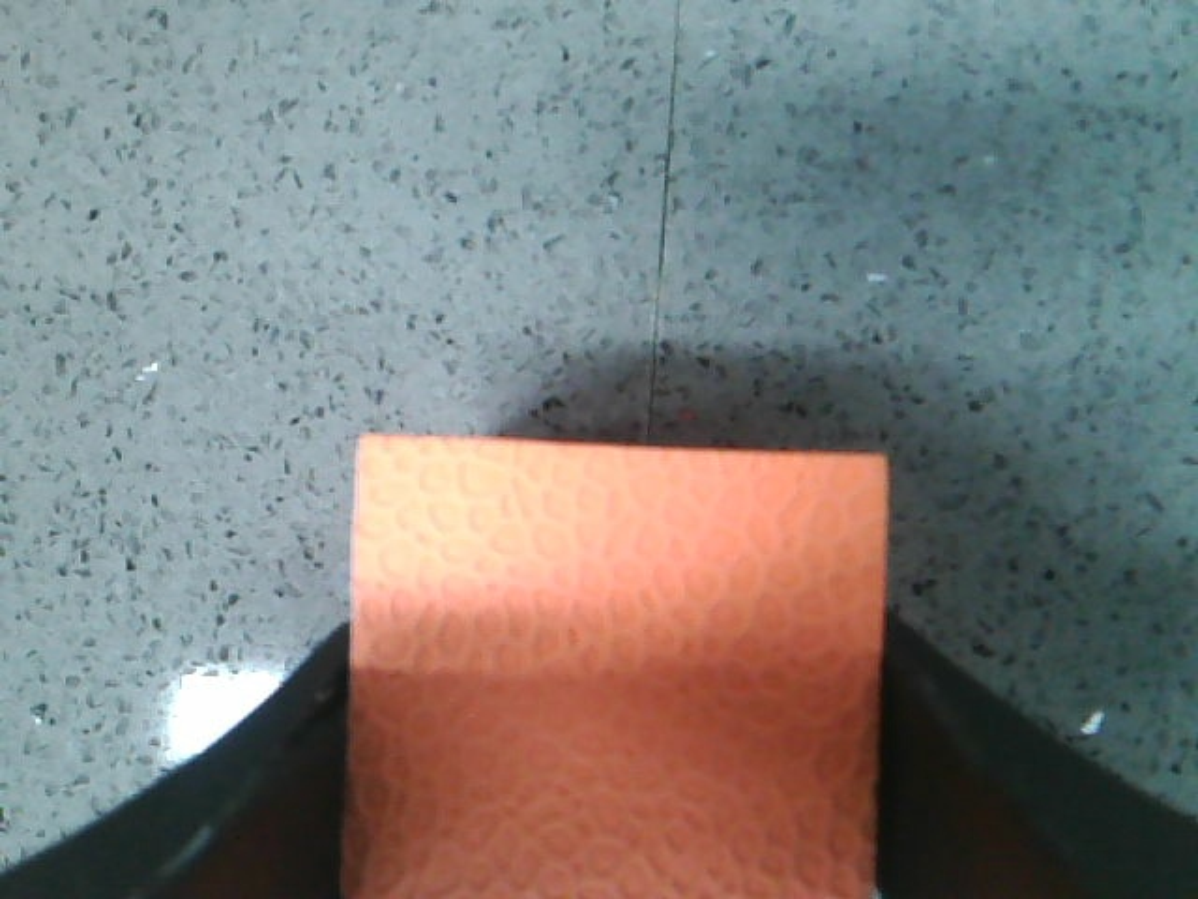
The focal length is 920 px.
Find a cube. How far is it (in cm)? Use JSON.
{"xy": [618, 620], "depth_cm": 10.2}
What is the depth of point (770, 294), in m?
0.17
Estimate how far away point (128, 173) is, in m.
0.18
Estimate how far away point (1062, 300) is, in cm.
16.3
